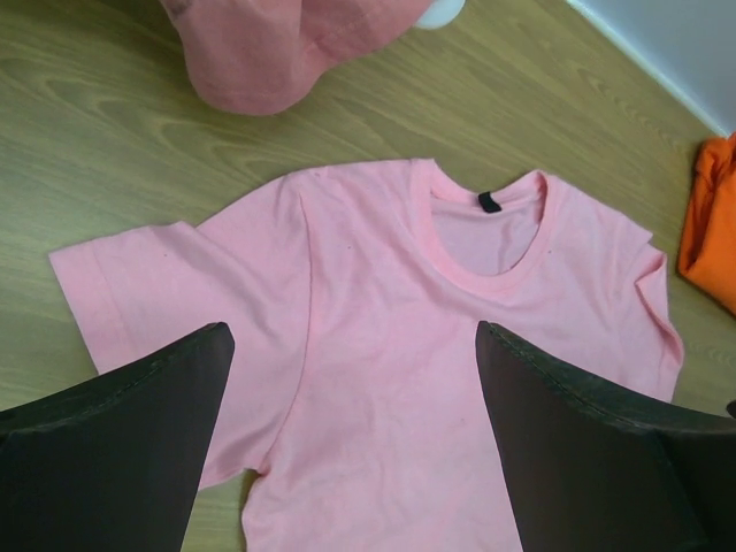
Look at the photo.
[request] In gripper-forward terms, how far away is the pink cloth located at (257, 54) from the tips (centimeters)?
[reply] 15.0 cm from the fingertips.
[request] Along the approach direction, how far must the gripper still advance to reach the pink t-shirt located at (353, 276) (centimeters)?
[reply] 14.1 cm.
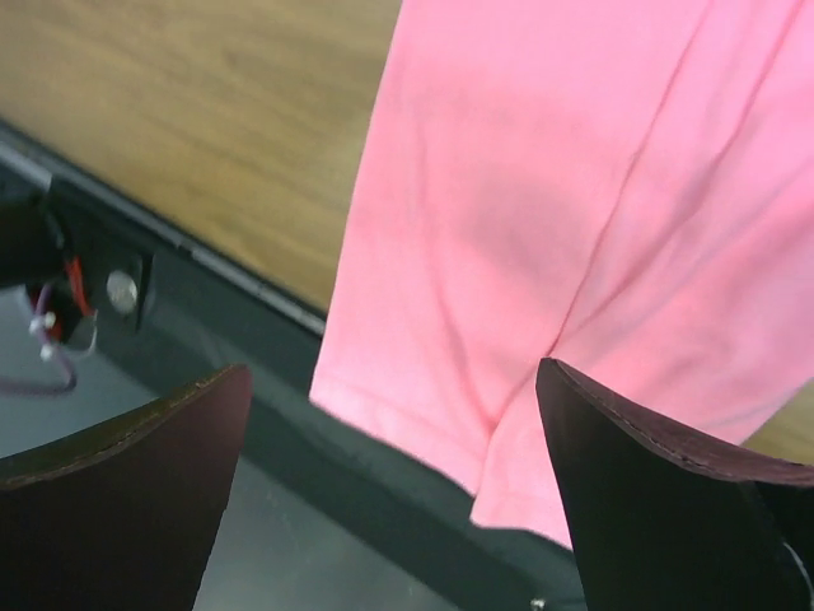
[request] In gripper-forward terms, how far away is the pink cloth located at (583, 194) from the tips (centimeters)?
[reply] 9.4 cm from the fingertips.
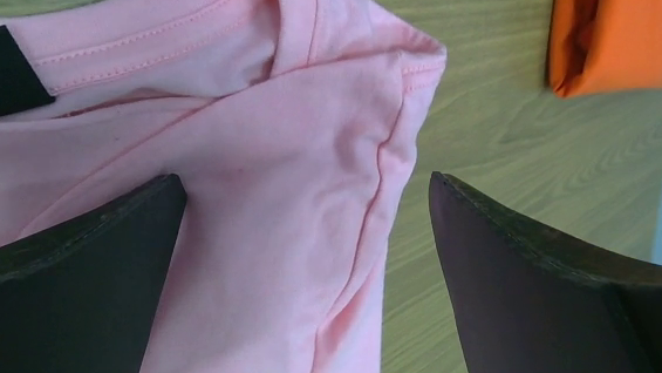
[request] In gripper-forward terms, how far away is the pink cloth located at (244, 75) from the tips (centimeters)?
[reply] 2.8 cm from the fingertips.
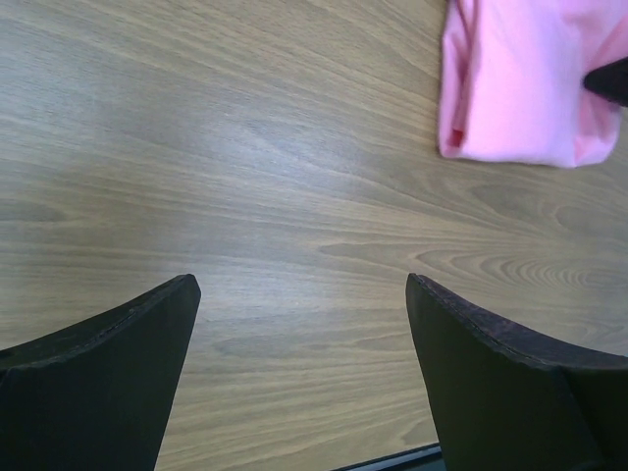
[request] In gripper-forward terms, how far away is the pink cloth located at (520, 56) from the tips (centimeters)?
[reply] 22.7 cm from the fingertips.
